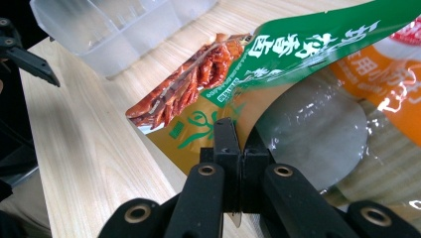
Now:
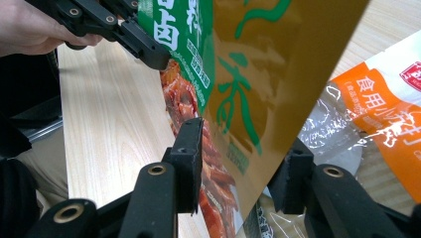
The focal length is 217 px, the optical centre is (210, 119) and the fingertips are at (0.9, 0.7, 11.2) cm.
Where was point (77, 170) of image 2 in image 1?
[60, 208]
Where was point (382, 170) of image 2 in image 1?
[394, 136]
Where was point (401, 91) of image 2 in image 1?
[391, 50]
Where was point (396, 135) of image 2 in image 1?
[400, 96]
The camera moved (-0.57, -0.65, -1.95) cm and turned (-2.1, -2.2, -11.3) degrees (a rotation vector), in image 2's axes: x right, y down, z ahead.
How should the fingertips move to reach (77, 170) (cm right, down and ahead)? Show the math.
Match in image 1: (60, 208)
Lens distortion: small, but the parallax is too slight for a reliable depth
Depth ≈ 23.6 cm
Right of the camera = (x − centre x) × depth ÷ focal length = (77 − 210) × 23.6 ÷ 217 = -14.5 cm
Down from the camera = (y − centre y) × depth ÷ focal length = (170 − 119) × 23.6 ÷ 217 = 5.5 cm
From the fingertips = (right, down, depth) − fingertips = (-14.5, 5.5, 23.6) − (0.9, 0.7, 11.2) = (-15.4, 4.8, 12.4) cm
Would the fingertips close on that exact spot? no
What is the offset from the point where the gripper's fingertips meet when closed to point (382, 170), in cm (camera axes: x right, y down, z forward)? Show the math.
Match in image 1: (394, 136)
Lens distortion: small
Without the rotation = (394, 136) rotated by (2.1, 2.2, 11.3) degrees = (401, 166)
Parallax in x = 401 − 382 = 19 px
Pixels from centre = 401 − 210 = 191 px
Depth = (focal length × move right − pixels from centre × move ahead) ÷ parallax = (217 × (-0.57) − 191 × (-1.95)) ÷ 19 = (-123.69 − (-372.45)) ÷ 19 = 248.76 ÷ 19 = 13.1 cm
Right of the camera ≈ 10.6 cm
Down from the camera ≈ 3.1 cm
From the fingertips = (right, down, depth) − fingertips = (10.6, 3.1, 13.1) − (0.9, 0.7, 11.2) = (9.7, 2.4, 1.9) cm
Would the fingertips close on that exact spot? no
